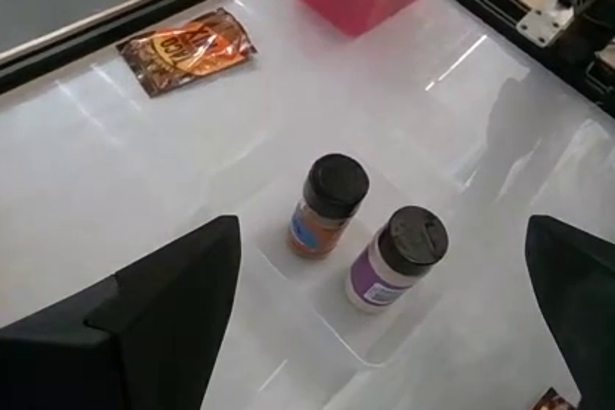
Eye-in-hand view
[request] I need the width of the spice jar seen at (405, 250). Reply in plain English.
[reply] That'd be about 4.3 centimeters.
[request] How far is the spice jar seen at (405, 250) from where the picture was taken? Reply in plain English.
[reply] It's 31.9 centimeters away.
